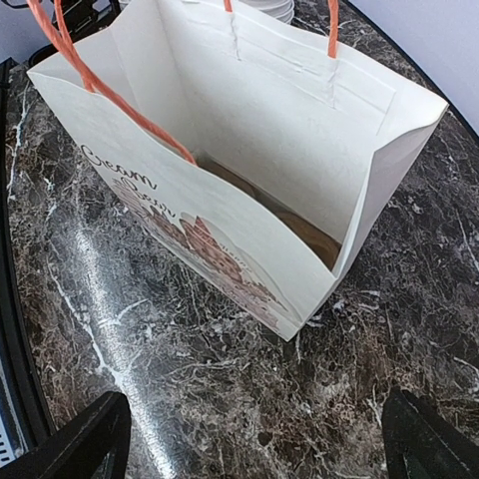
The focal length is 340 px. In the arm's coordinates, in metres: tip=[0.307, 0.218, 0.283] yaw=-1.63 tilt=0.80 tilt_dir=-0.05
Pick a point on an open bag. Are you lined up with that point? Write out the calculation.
Open bag: at (243, 109)
Where the gripper would land if lowered straight down: (260, 376)
Error right in the image ≈ -0.011 m
Error up in the image ≈ 0.204 m
Image right, in the arm's axes = (cos(yaw), sin(yaw)) = (cos(-1.63), sin(-1.63)) = (-0.059, -0.998)
Image up, in the arm's axes = (-sin(yaw), cos(yaw)) = (0.998, -0.059)
Move = error right * image right + error up * image up = -0.011 * (-0.059, -0.998) + 0.204 * (0.998, -0.059) = (0.204, -0.001) m
Goal = tip + move = (0.307, 0.218) + (0.204, -0.001) = (0.511, 0.217) m
Distance to move = sqrt(0.204^2 + (-0.001)^2) = 0.204 m
Lined up (within 0.02 m)? 0.204 >= 0.02, so no
